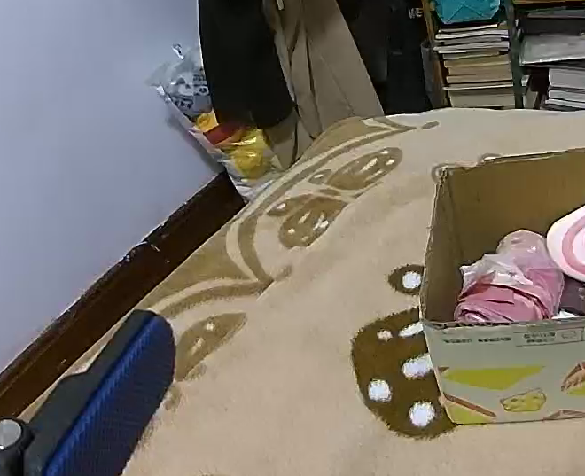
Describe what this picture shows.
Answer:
An open cardboard box holding a pink plastic-wrapped bundle sits on a beige and brown patterned blanket, with a black and blue gripper finger at the lower left and clothes, bags and stacked books behind.
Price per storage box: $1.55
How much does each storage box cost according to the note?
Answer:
Each storage box costs $1.55.
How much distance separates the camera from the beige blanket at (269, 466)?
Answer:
roughly 35.1 cm
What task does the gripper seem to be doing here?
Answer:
Possibly putting things into or taking them out of a box.
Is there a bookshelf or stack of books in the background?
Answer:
Yes, at the top right.
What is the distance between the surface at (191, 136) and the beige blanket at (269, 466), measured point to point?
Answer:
roughly 116.7 cm
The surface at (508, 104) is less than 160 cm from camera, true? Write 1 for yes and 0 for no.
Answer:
1
